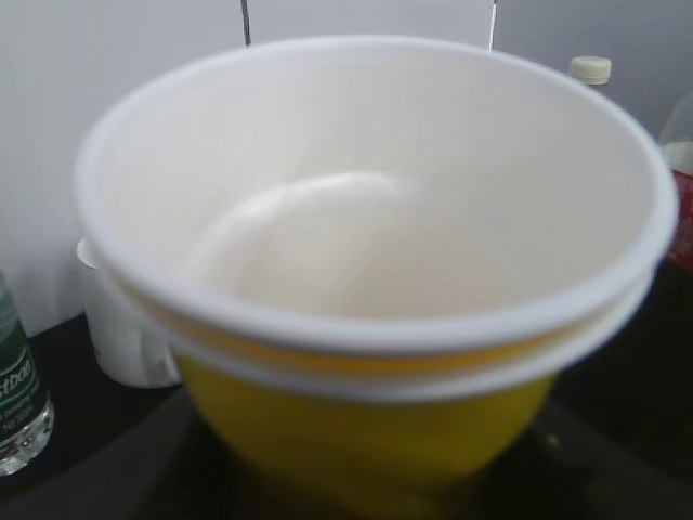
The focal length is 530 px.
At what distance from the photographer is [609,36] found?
2.087 feet

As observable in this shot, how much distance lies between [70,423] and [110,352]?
1.72 inches

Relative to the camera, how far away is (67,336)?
1.238 ft

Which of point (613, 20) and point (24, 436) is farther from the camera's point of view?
point (613, 20)

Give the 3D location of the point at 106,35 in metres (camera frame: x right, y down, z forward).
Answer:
(-0.152, -0.132, 0.342)

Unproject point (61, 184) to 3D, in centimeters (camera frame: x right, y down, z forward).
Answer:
(-18.9, -3.8, 35.6)

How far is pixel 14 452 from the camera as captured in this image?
0.916 feet

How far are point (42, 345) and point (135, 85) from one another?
19.0cm

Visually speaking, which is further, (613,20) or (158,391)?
(613,20)

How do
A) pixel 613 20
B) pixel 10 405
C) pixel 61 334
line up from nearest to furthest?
1. pixel 10 405
2. pixel 61 334
3. pixel 613 20

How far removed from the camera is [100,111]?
35.4 cm

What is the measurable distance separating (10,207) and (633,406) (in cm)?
41.4

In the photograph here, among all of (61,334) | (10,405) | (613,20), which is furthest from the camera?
(613,20)

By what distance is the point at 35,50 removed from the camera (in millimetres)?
316

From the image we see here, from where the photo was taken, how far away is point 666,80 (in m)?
0.665

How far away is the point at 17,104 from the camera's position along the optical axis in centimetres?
32.0

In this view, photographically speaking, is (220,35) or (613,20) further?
(613,20)

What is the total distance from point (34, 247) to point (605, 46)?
0.635 meters

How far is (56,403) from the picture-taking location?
0.325 m

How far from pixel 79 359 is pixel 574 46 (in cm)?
60.9

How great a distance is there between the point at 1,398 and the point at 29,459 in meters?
0.046

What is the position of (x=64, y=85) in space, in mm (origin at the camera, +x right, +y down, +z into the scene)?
(-176, -98, 335)

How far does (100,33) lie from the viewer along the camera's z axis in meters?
0.338
